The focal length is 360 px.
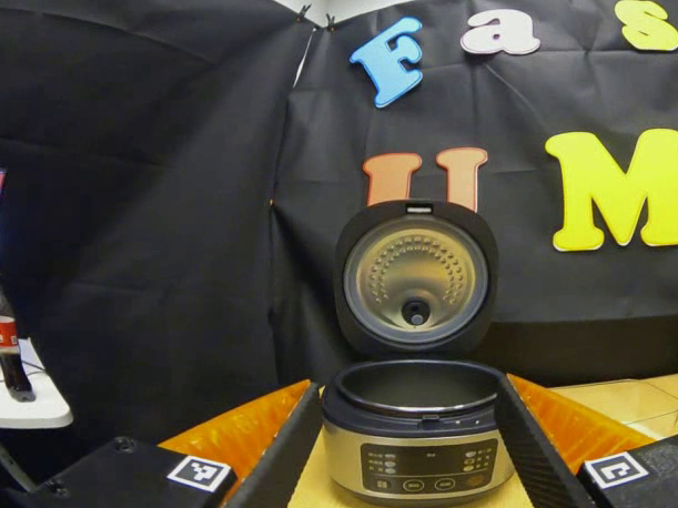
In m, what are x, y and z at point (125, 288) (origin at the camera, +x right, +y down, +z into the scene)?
(-0.512, 0.098, 0.721)

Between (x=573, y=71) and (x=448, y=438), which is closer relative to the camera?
(x=448, y=438)

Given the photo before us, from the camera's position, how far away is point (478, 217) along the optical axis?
37.7 centimetres

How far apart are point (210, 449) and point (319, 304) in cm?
78.8

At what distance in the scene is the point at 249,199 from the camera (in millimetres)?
914

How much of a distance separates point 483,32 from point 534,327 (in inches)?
33.79

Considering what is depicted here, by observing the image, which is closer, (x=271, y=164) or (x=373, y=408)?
(x=373, y=408)

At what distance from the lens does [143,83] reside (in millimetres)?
705

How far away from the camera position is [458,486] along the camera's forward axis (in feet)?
0.741

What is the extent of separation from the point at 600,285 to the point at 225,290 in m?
0.849

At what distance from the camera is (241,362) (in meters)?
0.853

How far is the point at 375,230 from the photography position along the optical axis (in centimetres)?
41.4

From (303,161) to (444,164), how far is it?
1.279ft

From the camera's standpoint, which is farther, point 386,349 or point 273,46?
point 273,46

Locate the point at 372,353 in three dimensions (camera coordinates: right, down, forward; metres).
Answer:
(0.039, 0.148, 0.446)

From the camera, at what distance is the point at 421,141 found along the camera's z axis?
79.3cm

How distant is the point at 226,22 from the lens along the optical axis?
83.2 cm

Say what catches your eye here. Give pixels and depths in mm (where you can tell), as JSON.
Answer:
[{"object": "clear container", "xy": [628, 402]}, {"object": "rice cooker", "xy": [417, 438], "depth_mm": 235}]
